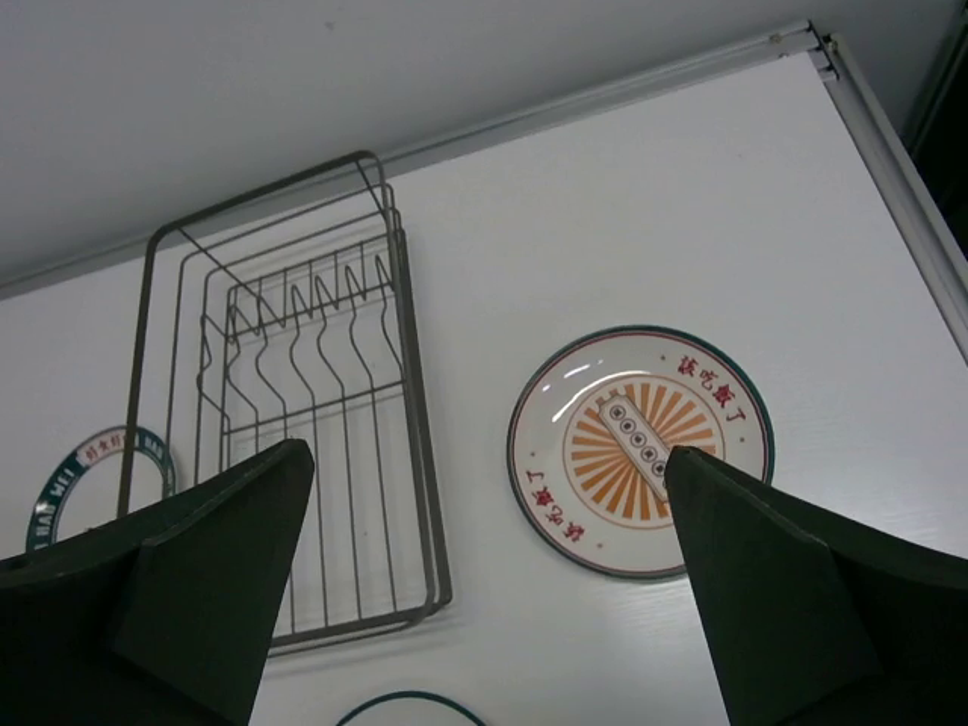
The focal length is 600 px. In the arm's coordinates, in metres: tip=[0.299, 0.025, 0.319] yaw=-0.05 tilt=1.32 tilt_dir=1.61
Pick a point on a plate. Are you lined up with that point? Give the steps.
Plate: pixel (632, 392)
Spot straight below the gripper: (628, 585)
Offset right in the image: about 0.020 m
Offset up in the image: about 0.150 m
Image right, in the arm's axes = (cos(yaw), sin(yaw)) = (cos(-0.05), sin(-0.05)) = (0.999, -0.050)
Image up, in the arm's axes = (-sin(yaw), cos(yaw)) = (0.050, 0.999)
Move = offset right * image right + offset up * image up = 0.020 * (0.999, -0.050) + 0.150 * (0.050, 0.999) = (0.027, 0.149) m
Target = tip + move = (0.299, 0.025) + (0.027, 0.149) = (0.326, 0.174) m
Distance to move = sqrt(0.027^2 + 0.149^2) = 0.151 m
Lined up (within 0.02 m)? 0.151 >= 0.02, so no
